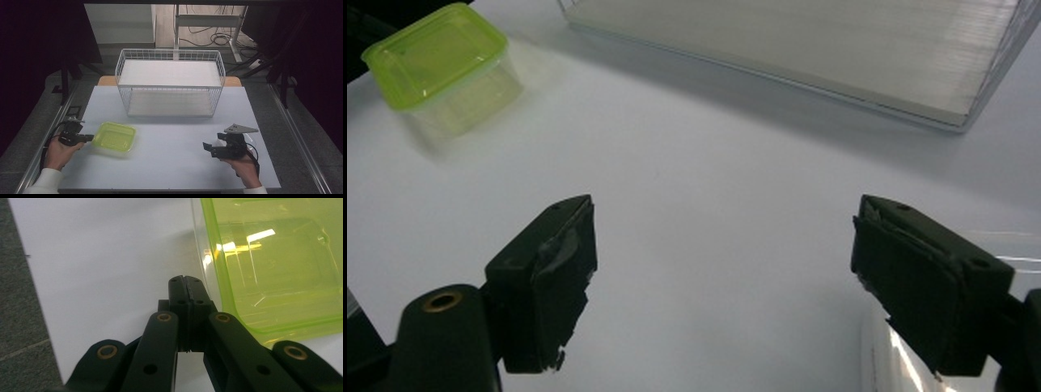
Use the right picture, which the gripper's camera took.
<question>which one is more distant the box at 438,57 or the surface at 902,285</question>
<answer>the box at 438,57</answer>
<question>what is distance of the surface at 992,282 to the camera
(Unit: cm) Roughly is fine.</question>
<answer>approximately 6 centimeters</answer>
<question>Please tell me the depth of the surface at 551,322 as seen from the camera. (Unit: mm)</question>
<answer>approximately 70 millimeters</answer>
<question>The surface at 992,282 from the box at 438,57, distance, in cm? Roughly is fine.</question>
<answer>approximately 41 centimeters</answer>
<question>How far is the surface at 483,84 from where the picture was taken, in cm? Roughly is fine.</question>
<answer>approximately 37 centimeters</answer>
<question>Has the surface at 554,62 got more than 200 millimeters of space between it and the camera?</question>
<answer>yep</answer>
